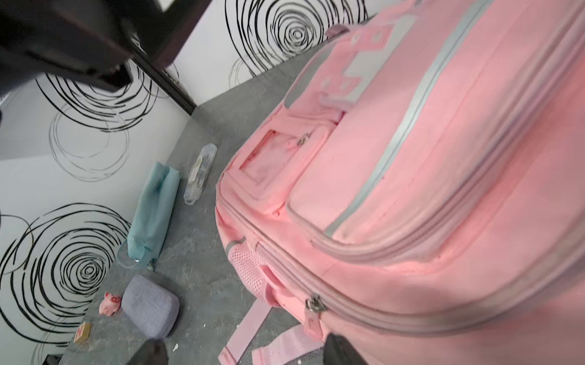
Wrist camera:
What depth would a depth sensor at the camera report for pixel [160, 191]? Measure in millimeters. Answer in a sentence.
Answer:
The estimated depth of pixel [160, 191] from the camera is 579 mm.
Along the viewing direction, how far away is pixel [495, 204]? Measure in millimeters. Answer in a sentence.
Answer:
By my estimate, pixel [495, 204] is 141 mm from the camera.
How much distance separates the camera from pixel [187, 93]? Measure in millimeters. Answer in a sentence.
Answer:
The camera is separated from pixel [187, 93] by 895 mm.
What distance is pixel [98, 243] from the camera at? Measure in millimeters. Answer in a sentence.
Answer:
The depth at pixel [98, 243] is 657 mm.
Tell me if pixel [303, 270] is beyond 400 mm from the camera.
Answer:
No
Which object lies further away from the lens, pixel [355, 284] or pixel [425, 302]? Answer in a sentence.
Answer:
Of pixel [355, 284] and pixel [425, 302], the one with the larger depth is pixel [355, 284].
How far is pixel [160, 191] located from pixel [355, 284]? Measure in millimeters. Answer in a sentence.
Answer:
Pixel [160, 191] and pixel [355, 284] sit about 522 mm from each other.
